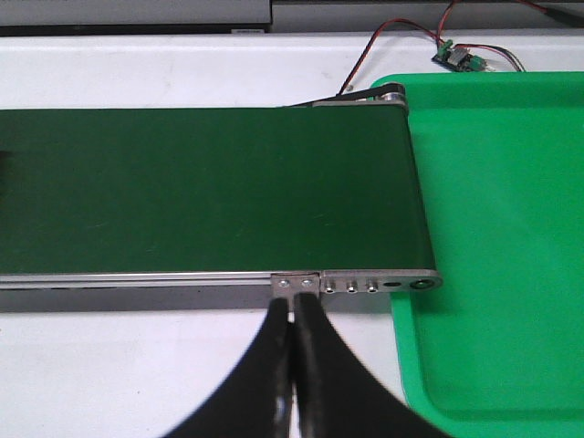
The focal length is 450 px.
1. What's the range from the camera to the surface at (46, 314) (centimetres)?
35.8 centimetres
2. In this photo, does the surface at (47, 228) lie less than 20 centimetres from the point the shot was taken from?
no
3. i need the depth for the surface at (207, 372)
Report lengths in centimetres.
33.4 centimetres
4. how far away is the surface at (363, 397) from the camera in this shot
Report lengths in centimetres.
6.9 centimetres
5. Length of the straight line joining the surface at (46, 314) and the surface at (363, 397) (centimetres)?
35.7 centimetres
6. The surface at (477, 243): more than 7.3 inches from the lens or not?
yes
